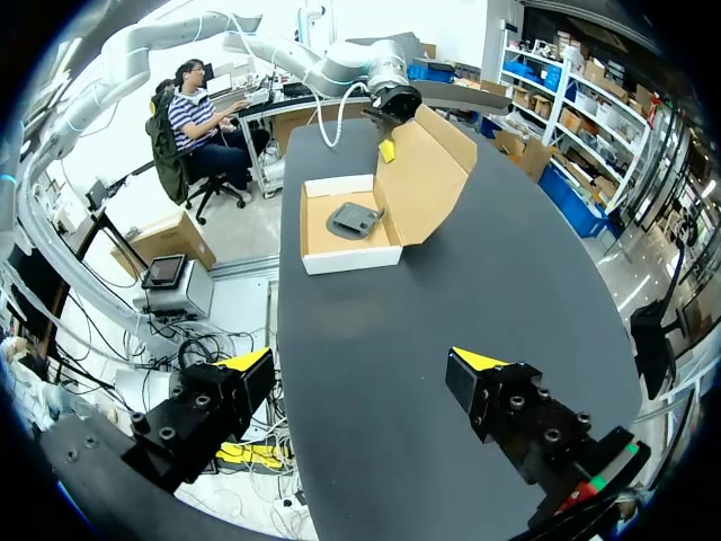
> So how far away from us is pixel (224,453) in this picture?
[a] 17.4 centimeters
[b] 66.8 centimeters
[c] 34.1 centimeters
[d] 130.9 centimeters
b
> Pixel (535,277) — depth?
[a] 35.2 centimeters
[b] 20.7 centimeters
a
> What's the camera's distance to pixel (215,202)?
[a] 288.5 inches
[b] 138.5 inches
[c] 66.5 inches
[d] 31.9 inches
c
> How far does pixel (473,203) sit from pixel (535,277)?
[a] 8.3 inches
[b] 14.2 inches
a
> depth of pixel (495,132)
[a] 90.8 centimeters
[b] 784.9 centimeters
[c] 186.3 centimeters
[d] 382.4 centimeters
c
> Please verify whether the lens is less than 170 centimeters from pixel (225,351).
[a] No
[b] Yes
b
